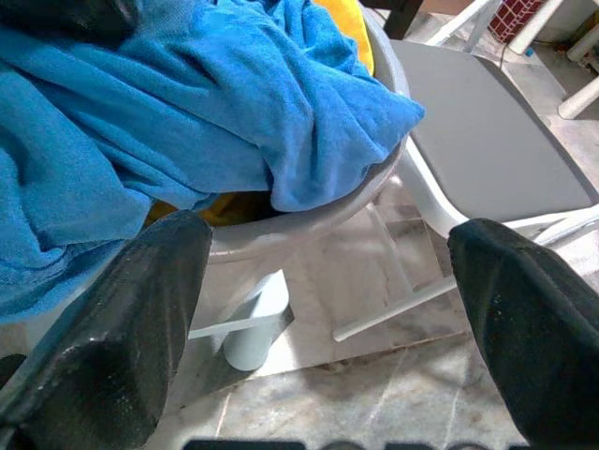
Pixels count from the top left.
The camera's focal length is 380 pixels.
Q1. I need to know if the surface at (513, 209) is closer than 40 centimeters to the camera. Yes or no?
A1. No.

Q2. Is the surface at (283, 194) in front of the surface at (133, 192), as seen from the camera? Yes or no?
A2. No.

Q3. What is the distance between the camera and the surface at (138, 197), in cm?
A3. 14 centimeters.

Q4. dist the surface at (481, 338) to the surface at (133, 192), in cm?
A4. 12 centimeters.

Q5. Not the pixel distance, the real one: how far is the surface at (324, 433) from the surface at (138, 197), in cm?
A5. 72 centimeters.

